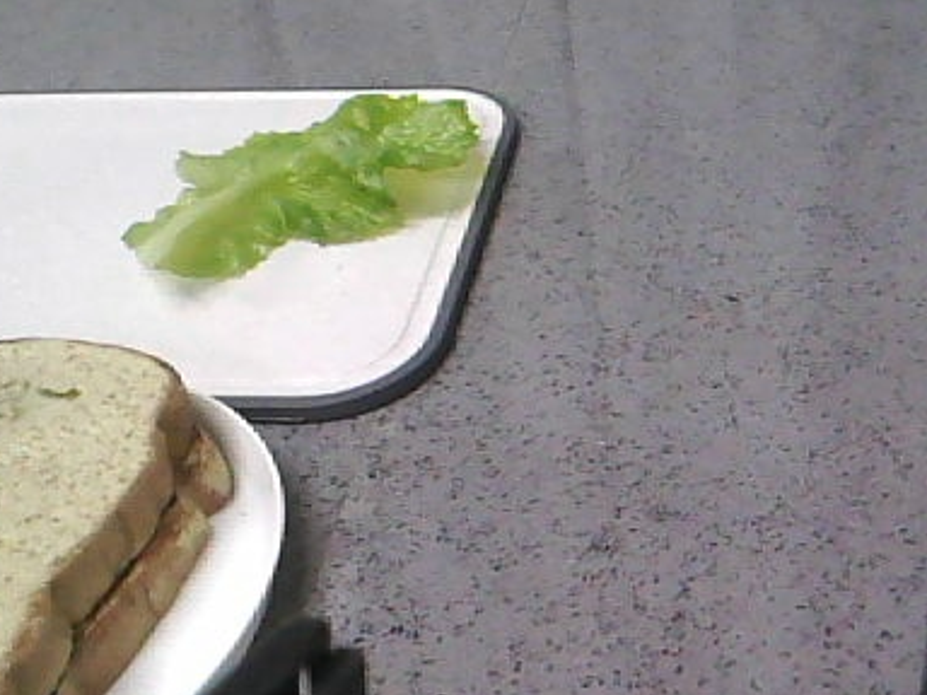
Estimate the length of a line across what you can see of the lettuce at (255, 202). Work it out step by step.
True span ≈ 15.3 cm
Edge pixels: (126, 245), (476, 129)
Span in the image = √((476 − 126)² + (245 − 129)²) = 369 px
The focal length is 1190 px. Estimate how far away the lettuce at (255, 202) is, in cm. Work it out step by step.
Distance = focal length × true span ÷ span in the image = 1190 × 15.3 ÷ 369 = 49.3 cm
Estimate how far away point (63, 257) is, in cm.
49.4
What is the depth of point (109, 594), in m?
0.323
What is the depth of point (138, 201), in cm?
52.7
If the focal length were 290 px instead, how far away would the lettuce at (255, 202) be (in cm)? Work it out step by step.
Distance = focal length × true span ÷ span in the image = 290 × 15.3 ÷ 369 = 12.0 cm
